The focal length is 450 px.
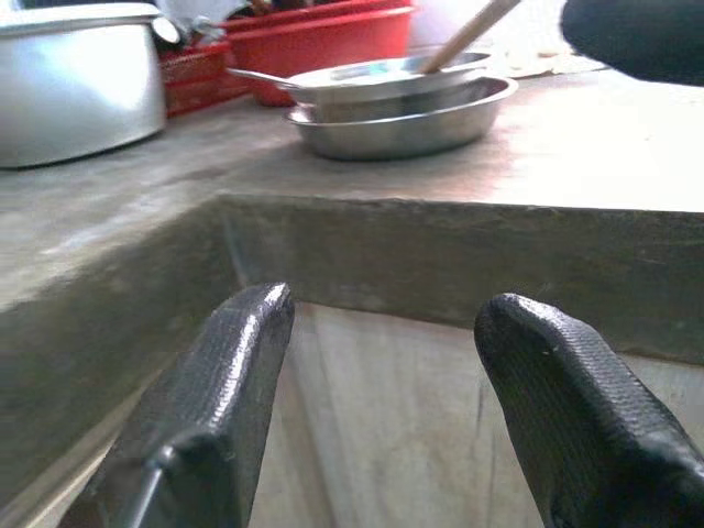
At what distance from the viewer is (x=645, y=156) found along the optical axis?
9.81 inches

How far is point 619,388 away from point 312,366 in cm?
32.0

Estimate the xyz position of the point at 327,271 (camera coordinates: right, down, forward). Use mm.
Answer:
(-18, 7, 278)

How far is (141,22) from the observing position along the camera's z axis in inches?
17.51

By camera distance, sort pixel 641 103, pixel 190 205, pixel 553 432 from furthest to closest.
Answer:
pixel 641 103 → pixel 190 205 → pixel 553 432

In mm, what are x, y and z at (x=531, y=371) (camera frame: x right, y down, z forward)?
(31, 19, 78)

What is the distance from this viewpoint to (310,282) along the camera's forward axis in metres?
0.29

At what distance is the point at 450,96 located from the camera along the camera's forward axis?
0.28 m

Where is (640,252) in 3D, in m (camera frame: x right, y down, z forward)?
(0.124, -0.003, 0.195)

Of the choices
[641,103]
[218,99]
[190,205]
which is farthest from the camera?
[218,99]

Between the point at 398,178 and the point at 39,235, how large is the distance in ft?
0.70

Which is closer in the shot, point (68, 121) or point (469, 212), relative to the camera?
point (469, 212)

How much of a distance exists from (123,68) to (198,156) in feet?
0.45

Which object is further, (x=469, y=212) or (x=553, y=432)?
(x=469, y=212)

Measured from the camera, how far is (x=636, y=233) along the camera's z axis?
0.631 feet

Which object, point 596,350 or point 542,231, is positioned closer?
point 596,350

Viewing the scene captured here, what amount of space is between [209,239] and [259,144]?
151 mm

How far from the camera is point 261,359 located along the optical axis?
0.241 feet

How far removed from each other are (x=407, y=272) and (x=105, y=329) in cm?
15.9

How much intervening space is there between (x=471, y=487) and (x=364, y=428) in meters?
0.10

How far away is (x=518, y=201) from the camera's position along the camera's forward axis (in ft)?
0.70

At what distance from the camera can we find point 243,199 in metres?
0.28

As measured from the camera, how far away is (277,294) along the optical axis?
9.2cm
